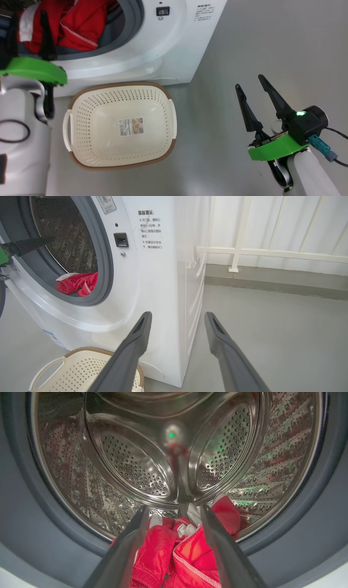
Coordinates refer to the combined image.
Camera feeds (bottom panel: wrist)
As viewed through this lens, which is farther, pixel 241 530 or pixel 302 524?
pixel 241 530

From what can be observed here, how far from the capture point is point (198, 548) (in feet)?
0.658

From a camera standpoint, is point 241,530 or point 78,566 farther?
point 241,530

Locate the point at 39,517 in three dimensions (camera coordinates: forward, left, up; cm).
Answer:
(13.8, 14.9, -3.4)

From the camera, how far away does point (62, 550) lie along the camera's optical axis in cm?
15.4

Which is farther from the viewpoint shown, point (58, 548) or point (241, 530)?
point (241, 530)

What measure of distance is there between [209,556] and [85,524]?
0.197 meters

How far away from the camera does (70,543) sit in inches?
6.63

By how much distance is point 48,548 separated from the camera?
0.139 metres

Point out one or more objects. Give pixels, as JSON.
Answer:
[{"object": "steel drum", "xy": [135, 466]}]

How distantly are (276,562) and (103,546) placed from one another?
0.241 m

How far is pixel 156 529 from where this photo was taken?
25.1 centimetres

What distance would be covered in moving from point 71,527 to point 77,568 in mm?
55

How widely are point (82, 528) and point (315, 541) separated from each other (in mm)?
285

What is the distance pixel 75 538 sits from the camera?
6.99 inches

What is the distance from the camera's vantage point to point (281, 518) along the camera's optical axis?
16.2 cm

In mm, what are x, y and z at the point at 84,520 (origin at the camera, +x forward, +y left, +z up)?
(206, 142, -54)

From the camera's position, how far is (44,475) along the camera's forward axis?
15.1 centimetres
